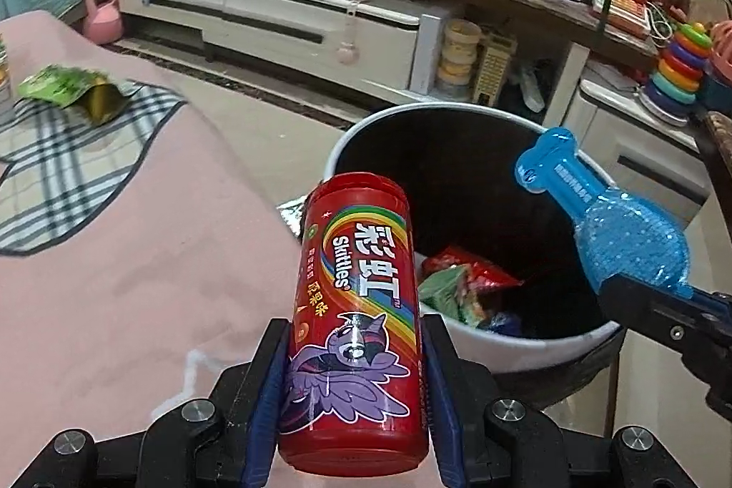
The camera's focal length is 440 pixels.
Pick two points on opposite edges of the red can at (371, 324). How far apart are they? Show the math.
Real size ≈ 3.1 cm
Endpoints: (292, 324), (418, 324)
Apparent size = 418 − 292 = 126 px
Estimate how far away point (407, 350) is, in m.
0.10
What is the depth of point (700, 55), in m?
0.68
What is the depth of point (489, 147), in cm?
32.7
